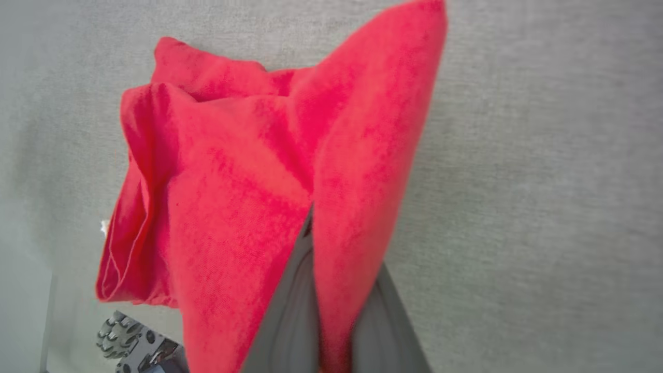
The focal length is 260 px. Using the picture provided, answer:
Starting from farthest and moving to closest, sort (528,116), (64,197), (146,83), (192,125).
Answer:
1. (64,197)
2. (146,83)
3. (192,125)
4. (528,116)

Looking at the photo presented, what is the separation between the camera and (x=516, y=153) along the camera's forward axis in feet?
0.41

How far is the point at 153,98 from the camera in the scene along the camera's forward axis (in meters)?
0.17

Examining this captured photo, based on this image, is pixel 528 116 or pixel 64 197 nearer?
pixel 528 116

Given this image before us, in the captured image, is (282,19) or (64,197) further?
(64,197)

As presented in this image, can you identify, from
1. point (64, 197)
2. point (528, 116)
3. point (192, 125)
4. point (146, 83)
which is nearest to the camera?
point (528, 116)

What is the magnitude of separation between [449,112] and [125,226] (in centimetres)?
21.9

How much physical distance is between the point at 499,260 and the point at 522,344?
0.05m

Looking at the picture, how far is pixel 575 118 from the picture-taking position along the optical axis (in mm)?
120

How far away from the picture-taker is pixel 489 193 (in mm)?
130

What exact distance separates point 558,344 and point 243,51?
0.26 meters

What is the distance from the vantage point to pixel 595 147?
0.12m

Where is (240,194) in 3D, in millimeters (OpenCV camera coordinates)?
(-50, 6, 141)

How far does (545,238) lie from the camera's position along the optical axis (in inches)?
4.84

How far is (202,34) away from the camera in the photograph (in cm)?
19.1

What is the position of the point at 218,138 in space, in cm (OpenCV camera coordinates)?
(-6.5, -2.6, 14.8)

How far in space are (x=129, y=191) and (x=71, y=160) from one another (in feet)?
0.42

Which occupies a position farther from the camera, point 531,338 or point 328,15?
point 328,15

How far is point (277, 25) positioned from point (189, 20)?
0.08m

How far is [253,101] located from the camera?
14.1 centimetres

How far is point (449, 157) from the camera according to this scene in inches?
5.32

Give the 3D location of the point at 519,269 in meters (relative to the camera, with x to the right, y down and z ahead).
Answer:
(0.096, 0.044, 0.126)

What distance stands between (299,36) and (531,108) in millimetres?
140
